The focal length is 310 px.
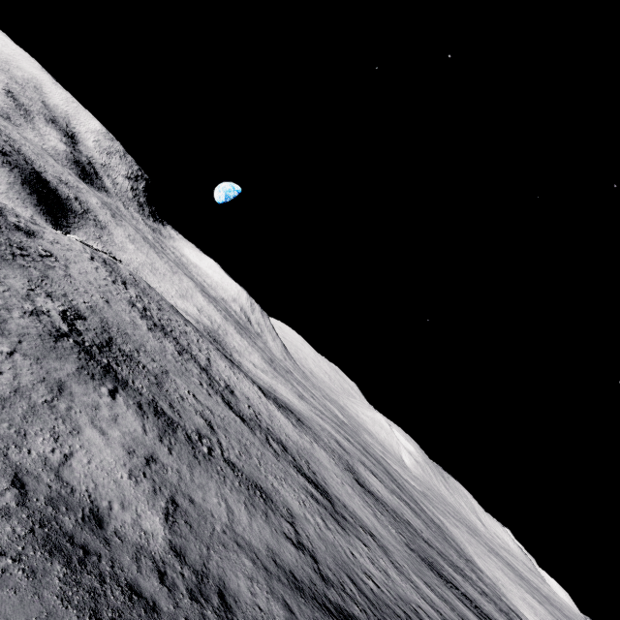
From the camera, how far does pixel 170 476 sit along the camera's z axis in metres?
12.0

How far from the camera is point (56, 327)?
53.2 feet

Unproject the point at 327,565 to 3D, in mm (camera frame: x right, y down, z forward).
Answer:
(854, 12159, 14766)

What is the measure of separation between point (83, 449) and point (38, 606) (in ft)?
17.9

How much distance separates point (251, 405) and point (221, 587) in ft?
90.3

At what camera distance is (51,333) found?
49.8 ft

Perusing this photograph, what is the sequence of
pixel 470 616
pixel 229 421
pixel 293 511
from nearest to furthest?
pixel 293 511
pixel 229 421
pixel 470 616

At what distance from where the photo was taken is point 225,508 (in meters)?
12.8

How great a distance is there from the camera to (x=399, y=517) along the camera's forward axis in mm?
46688

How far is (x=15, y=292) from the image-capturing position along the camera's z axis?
1662cm

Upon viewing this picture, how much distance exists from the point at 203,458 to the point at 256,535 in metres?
4.43

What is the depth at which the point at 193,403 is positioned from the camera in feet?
71.5

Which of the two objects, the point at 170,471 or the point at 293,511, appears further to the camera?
the point at 293,511

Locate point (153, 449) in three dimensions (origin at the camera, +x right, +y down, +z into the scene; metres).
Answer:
(-6.46, 5.74, 12.80)

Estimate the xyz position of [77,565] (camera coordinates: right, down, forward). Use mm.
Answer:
(-4771, 5227, 6348)

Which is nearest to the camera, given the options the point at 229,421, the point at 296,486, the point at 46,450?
the point at 46,450

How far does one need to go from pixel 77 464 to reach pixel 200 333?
4384 centimetres

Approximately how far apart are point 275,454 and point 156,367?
472 inches

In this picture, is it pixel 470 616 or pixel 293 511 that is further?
pixel 470 616

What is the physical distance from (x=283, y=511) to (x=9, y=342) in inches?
584

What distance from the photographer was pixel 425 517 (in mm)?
75750

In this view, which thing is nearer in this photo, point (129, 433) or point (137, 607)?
point (137, 607)

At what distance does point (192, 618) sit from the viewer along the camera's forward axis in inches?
280
